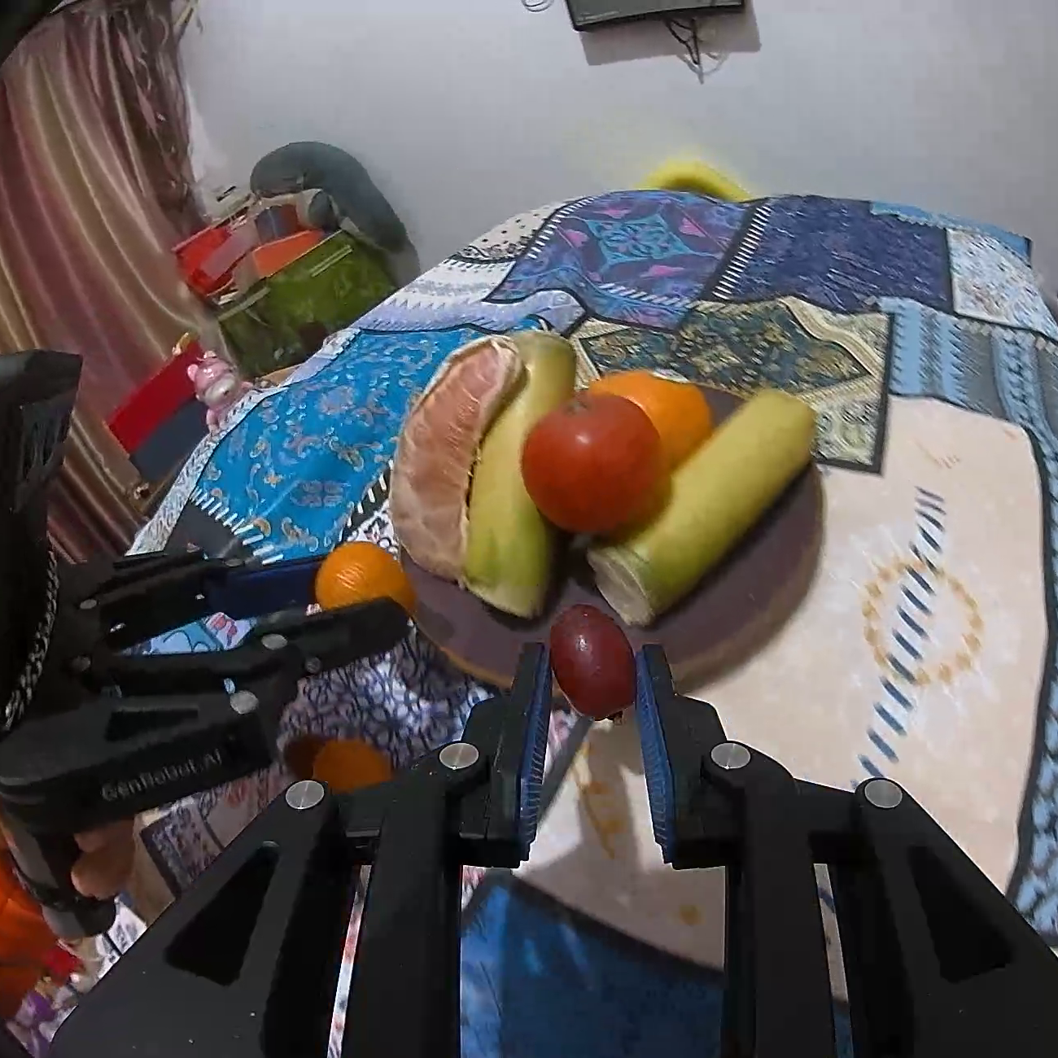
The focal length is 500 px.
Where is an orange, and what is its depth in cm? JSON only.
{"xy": [359, 570], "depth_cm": 15.8}
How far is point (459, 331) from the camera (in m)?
0.395
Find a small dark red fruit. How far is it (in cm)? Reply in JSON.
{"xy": [590, 648], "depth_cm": 11.4}
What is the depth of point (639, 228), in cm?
45.0
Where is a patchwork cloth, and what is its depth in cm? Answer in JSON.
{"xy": [974, 648], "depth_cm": 14.8}
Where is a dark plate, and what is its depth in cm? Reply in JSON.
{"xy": [757, 585], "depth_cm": 17.4}
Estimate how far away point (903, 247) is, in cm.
33.2
